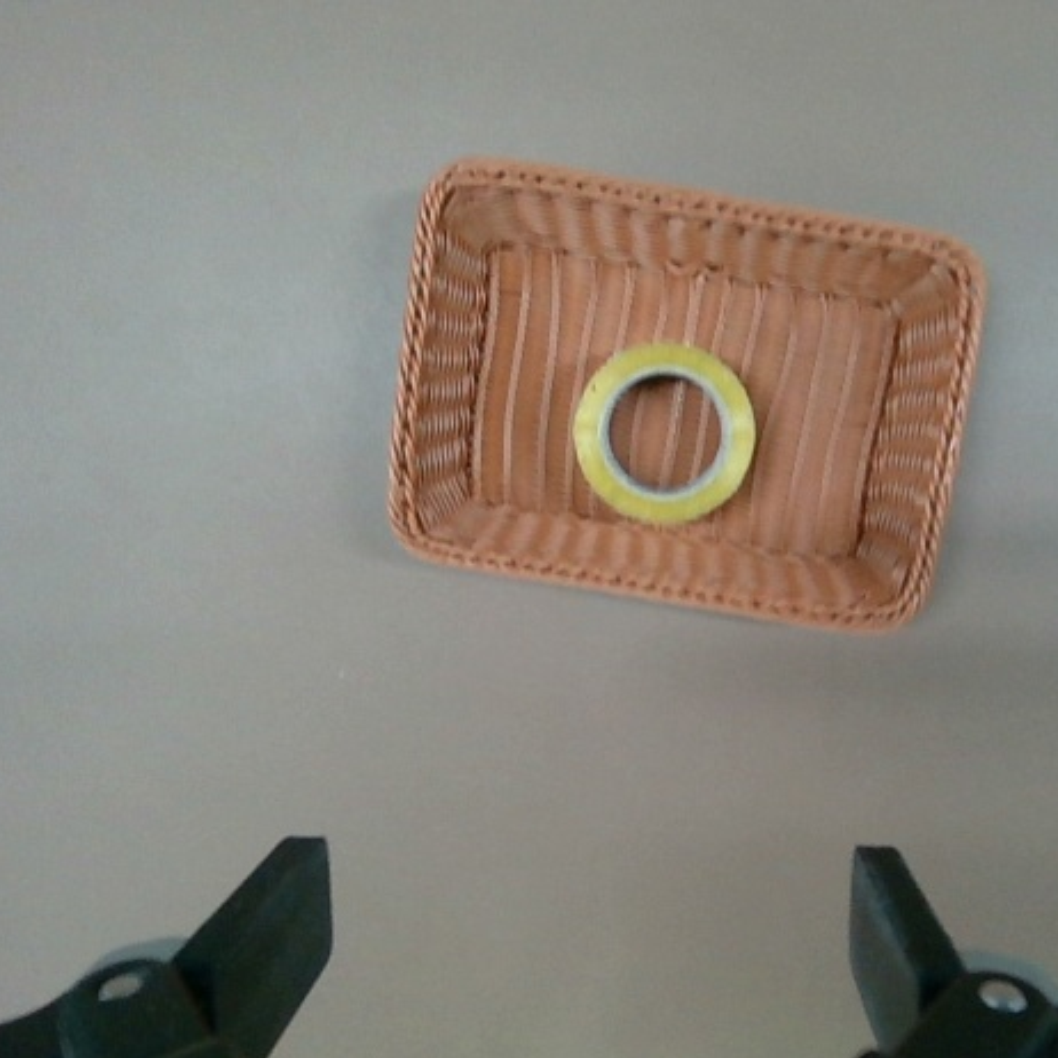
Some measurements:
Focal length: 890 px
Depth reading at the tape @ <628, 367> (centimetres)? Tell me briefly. 55.8 centimetres.
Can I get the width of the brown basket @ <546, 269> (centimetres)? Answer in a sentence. My estimate is 34.3 centimetres.
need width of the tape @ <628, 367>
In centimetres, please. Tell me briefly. About 11.3 centimetres, judging by the image.
